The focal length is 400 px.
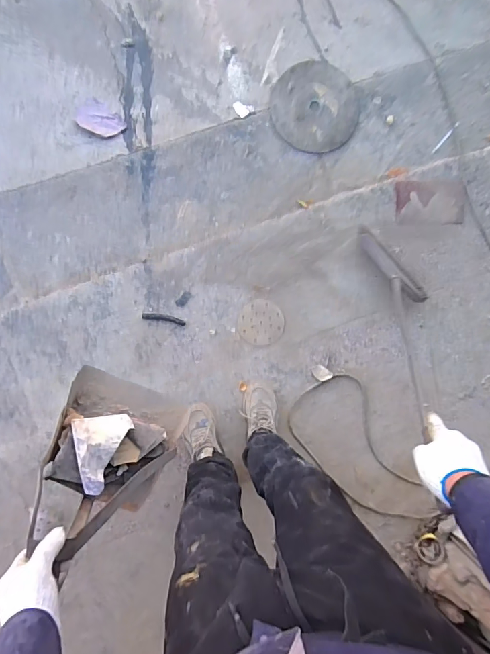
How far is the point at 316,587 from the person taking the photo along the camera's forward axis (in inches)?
21.13

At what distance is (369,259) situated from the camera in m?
1.255

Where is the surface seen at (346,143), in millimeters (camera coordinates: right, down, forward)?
(320, -578, 1273)

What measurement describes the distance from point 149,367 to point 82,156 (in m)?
0.663

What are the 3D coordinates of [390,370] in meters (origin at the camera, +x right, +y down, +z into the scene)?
(0.471, 0.140, 1.305)

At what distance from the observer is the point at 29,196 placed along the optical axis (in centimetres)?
118.9

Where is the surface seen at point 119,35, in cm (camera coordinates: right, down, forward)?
(-39.8, -92.1, 127.8)

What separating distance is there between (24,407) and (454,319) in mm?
1372

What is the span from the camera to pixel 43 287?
120.5 cm

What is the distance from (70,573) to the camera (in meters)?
1.251

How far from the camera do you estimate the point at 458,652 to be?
0.484 metres

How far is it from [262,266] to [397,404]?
0.623 meters

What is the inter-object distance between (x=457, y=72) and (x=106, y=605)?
2026 millimetres

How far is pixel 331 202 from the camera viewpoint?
1.258 meters

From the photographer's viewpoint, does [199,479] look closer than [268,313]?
Yes

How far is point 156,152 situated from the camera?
1.221m

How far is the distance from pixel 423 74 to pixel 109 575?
1.871m

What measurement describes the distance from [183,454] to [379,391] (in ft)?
2.155

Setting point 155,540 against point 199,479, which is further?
point 155,540

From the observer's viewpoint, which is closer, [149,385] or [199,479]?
[199,479]

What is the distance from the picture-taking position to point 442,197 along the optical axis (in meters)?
1.282
